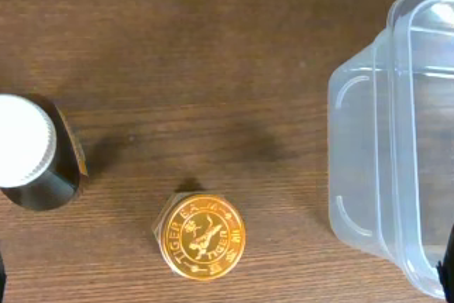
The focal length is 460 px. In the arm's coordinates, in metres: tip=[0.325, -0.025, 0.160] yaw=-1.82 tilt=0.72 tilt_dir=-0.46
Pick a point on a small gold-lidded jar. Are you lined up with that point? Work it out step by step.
Small gold-lidded jar: pixel (199, 227)
Going straight down, the gripper lands at: (175, 224)
Error right in the picture ≈ 0.012 m
Error up in the picture ≈ -0.001 m
Picture right, in the arm's axes = (cos(yaw), sin(yaw)) = (cos(-1.82), sin(-1.82)) = (-0.247, -0.969)
Picture up, in the arm's axes = (-sin(yaw), cos(yaw)) = (0.969, -0.247)
Move = error right × picture right + error up × picture up = 0.012 × (-0.247, -0.969) + (-0.001) × (0.969, -0.247) = (-0.004, -0.011) m
Target = tip + move = (0.325, -0.025) + (-0.004, -0.011) = (0.321, -0.036) m
Distance to move = √((-0.004)² + (-0.011)²) = 0.012 m
Lined up (within 0.02 m)? 0.012 < 0.02, so yes
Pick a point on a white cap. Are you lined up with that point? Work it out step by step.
White cap: pixel (4, 134)
Going straight down, the gripper lands at: (175, 224)
Error right in the picture ≈ -0.061 m
Error up in the picture ≈ 0.030 m
Picture right, in the arm's axes = (cos(yaw), sin(yaw)) = (cos(-1.82), sin(-1.82)) = (-0.247, -0.969)
Picture up, in the arm's axes = (-sin(yaw), cos(yaw)) = (0.969, -0.247)
Move = error right × picture right + error up × picture up = -0.061 × (-0.247, -0.969) + 0.030 × (0.969, -0.247) = (0.044, 0.052) m
Target = tip + move = (0.325, -0.025) + (0.044, 0.052) = (0.369, 0.027) m
Distance to move = √(0.044² + 0.052²) = 0.068 m
Lined up (within 0.02 m)? 0.068 ≥ 0.02, so no
